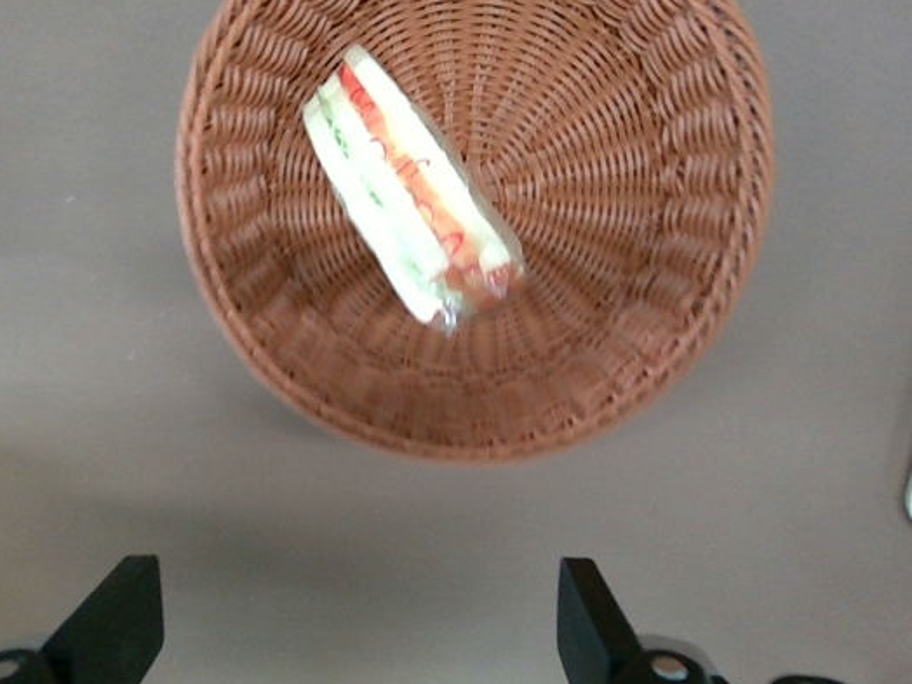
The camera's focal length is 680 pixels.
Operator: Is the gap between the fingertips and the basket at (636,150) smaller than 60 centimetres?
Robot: Yes.
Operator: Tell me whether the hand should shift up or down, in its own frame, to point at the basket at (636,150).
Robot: Up.
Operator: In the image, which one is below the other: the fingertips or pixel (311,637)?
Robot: Pixel (311,637).
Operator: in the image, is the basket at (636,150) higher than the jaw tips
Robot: Yes.
